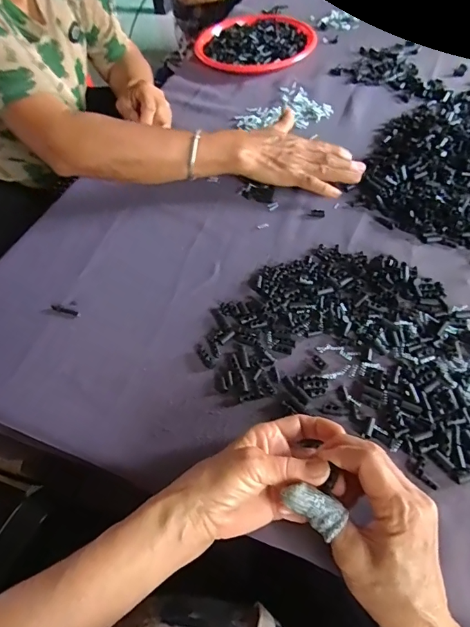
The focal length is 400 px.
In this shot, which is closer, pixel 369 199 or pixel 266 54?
pixel 369 199

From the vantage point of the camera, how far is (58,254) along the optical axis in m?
0.511

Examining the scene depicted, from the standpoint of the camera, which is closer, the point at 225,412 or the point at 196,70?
the point at 225,412

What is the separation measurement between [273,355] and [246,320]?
0.163ft

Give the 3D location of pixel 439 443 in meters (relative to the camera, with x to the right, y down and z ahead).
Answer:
(0.173, 0.110, 0.343)

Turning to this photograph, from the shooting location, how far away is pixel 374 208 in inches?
20.66

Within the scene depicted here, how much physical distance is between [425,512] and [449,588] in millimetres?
91

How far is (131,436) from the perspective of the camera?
364 millimetres

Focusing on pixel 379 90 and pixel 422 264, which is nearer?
pixel 422 264

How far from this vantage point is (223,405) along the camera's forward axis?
38.3cm

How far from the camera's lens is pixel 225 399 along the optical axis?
0.386 meters

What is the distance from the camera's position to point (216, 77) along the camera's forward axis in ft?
2.494

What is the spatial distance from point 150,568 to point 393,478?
0.579 feet

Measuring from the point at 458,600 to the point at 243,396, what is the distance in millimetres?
218

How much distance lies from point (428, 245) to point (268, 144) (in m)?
0.236

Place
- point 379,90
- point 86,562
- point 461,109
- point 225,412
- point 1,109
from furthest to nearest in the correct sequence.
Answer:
point 379,90, point 461,109, point 1,109, point 225,412, point 86,562

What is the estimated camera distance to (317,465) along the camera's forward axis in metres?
0.288

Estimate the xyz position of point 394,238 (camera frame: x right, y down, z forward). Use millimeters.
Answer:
(195, -91, 492)

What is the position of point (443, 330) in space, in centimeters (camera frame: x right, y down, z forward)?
(21.1, 1.7, 40.8)

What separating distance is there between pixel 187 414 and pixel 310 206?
1.047 feet

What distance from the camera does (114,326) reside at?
448mm

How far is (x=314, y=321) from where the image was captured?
42.7 centimetres

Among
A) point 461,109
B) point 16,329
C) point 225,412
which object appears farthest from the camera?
point 461,109
